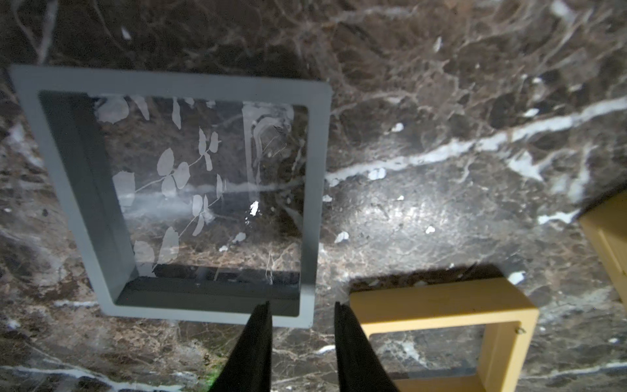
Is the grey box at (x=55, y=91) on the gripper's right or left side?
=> left
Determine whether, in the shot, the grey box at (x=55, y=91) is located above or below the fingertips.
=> Above.
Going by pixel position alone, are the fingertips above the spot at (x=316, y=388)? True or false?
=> True.
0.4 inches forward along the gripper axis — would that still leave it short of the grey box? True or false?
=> True.
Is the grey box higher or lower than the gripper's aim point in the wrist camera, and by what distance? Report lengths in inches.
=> 3.2 up
